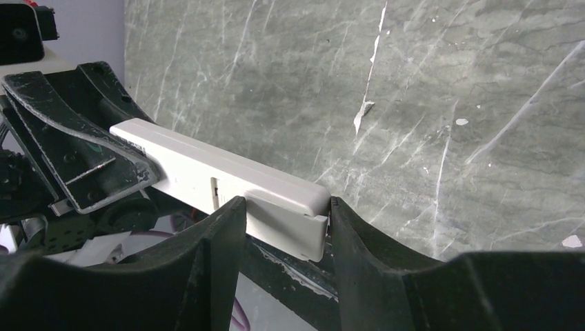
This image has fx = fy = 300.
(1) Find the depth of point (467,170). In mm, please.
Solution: 231 millimeters.
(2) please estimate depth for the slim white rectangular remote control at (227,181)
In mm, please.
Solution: 153 millimeters.
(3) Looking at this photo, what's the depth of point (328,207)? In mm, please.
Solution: 141 millimeters.
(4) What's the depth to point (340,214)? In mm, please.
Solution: 115 millimeters.
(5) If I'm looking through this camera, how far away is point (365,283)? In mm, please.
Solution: 70 millimeters.
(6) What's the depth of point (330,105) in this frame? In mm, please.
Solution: 299 millimeters.
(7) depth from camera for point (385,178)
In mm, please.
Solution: 272 millimeters.
